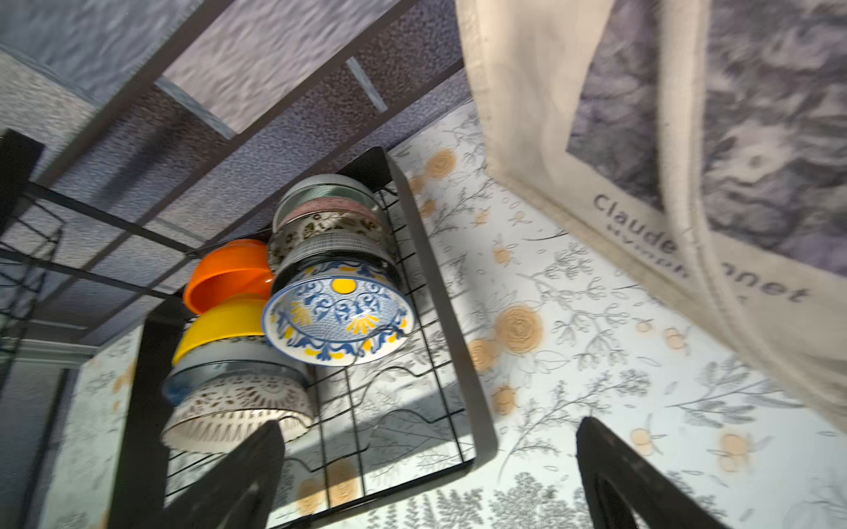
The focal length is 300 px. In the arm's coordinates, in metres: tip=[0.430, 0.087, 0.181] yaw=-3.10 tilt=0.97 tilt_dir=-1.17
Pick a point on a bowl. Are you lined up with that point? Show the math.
Bowl: pixel (234, 270)
Going straight down, the gripper lands at: (526, 420)
Offset right in the image ≈ -0.249 m
Offset up in the image ≈ 0.122 m
Image right, in the arm's axes = (cos(yaw), sin(yaw)) = (cos(-3.10), sin(-3.10)) = (-0.999, -0.042)
Image up, in the arm's axes = (-sin(yaw), cos(yaw)) = (0.042, -0.999)
Move = offset right × image right + offset up × image up = -0.249 × (-0.999, -0.042) + 0.122 × (0.042, -0.999) = (0.254, -0.111) m
New position = tip + move = (0.430, 0.087) + (0.254, -0.111) = (0.684, -0.024) m
Distance to move = √(0.254² + (-0.111)²) = 0.277 m
Lined up (within 0.02 m)? 0.277 ≥ 0.02, so no
